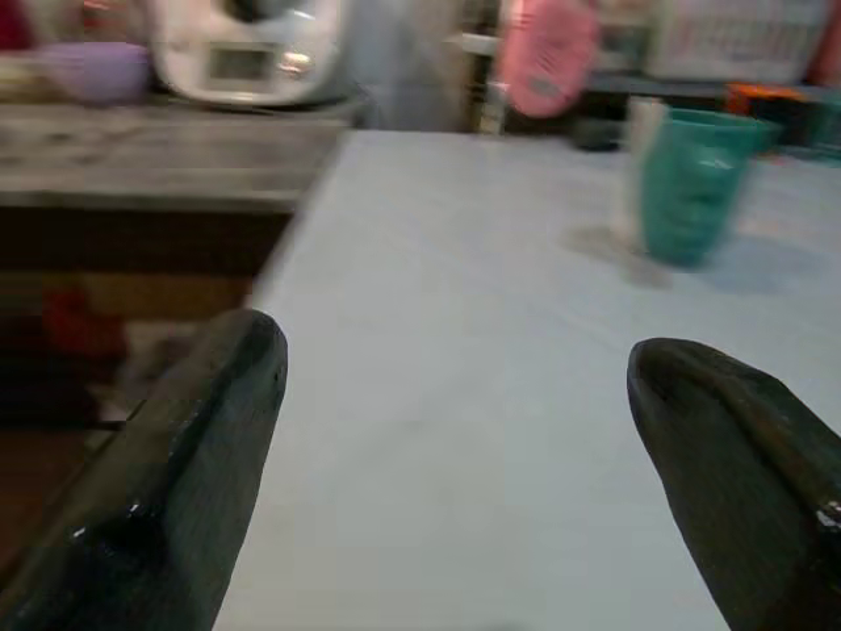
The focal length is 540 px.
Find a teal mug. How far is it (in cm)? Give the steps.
Pixel: (697, 163)
Edges: (647, 154), (735, 202)
Size in pixels = √((735 - 647)² + (202 - 154)²) = 100 px
Actual size ≈ 6.1 cm
Depth = focal length × actual size / size in pixels = 540 × 6.1 / 100 = 32.9 cm
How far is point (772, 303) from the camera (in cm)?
32.8
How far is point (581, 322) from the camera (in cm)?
29.8
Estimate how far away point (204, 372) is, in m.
0.07
